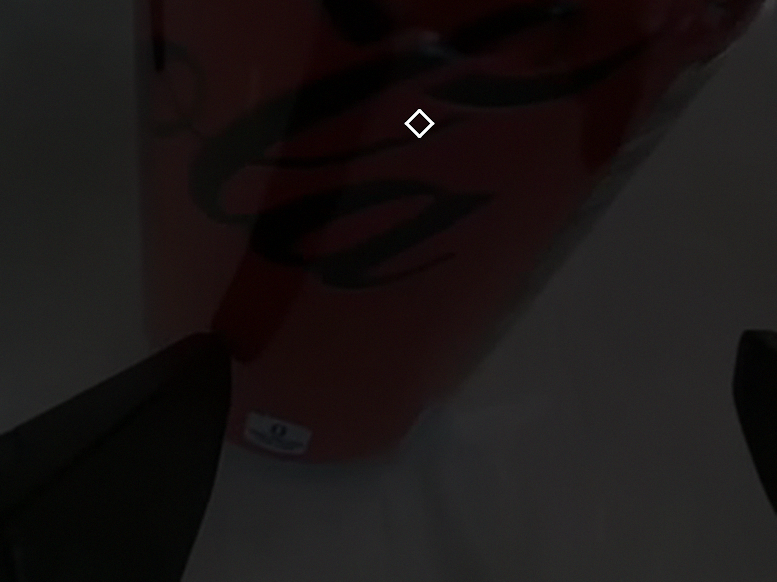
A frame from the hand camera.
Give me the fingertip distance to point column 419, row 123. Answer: 4.8cm.
